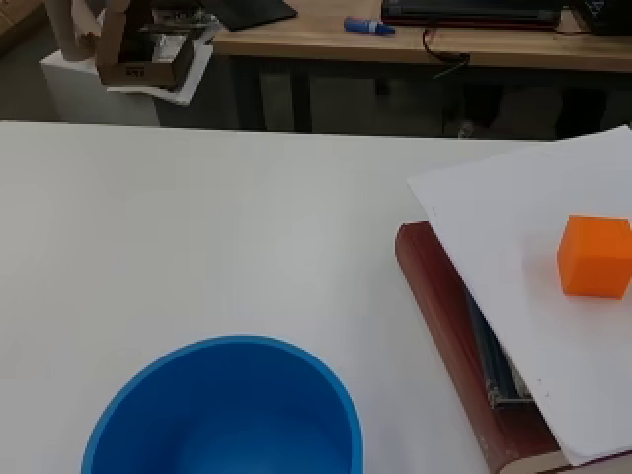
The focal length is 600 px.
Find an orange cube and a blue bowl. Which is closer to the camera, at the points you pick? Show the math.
Orange cube: at (595, 257), depth ≈ 40.7 cm
Blue bowl: at (222, 409), depth ≈ 46.1 cm
Comparison: 40.7 < 46.1
Answer: orange cube
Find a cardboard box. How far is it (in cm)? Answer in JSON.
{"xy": [139, 50], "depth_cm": 160.8}
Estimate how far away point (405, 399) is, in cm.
49.2
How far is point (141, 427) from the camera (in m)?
0.409
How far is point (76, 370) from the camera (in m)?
0.530
